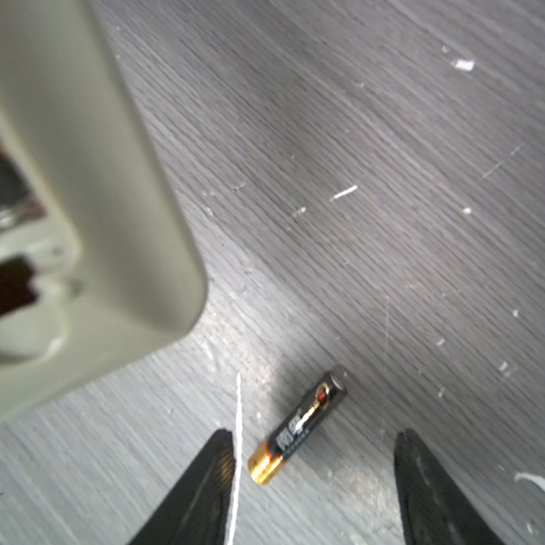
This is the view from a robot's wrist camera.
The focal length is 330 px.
Looking at this frame, how far are the fingertips from the battery near (325, 394) (cm)? Round it.
2cm
